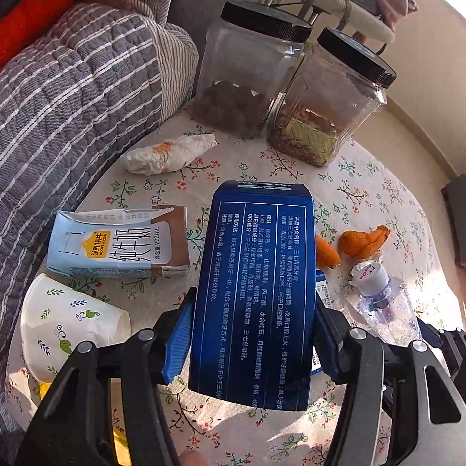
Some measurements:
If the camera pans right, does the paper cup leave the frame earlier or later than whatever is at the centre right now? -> Earlier
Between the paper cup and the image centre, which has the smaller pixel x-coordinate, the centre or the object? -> The object
